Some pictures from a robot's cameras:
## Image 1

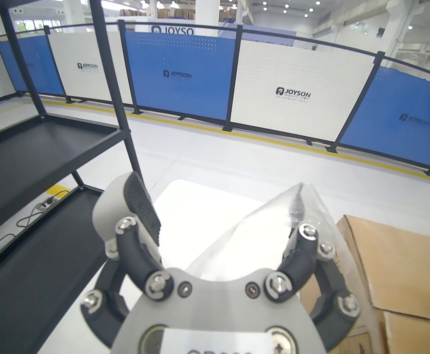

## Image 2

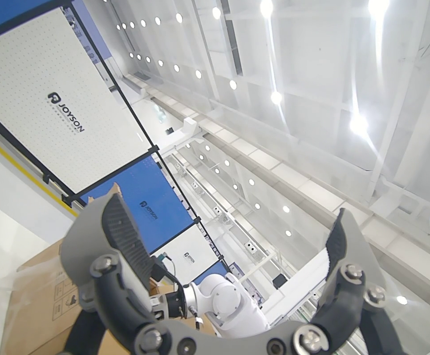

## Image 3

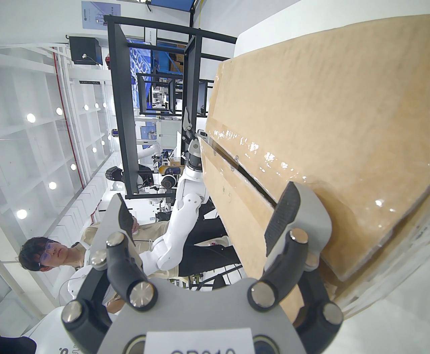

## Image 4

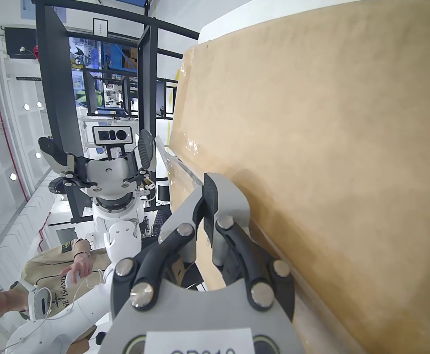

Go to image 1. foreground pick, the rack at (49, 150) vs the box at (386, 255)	The box
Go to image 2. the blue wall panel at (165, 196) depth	3.11 m
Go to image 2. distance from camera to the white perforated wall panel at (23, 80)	1.85 m
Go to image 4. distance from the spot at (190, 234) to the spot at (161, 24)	0.76 m
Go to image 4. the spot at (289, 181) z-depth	0.09 m
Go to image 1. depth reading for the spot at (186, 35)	1.76 m
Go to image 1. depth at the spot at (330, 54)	1.57 m
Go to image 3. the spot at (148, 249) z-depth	0.96 m
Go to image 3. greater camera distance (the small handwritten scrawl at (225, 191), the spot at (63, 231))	The spot at (63, 231)
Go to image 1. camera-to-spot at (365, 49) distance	3.46 m
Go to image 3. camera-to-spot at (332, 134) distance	0.09 m
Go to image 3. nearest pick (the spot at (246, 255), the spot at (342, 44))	The spot at (342, 44)
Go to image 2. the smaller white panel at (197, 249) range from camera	3.98 m
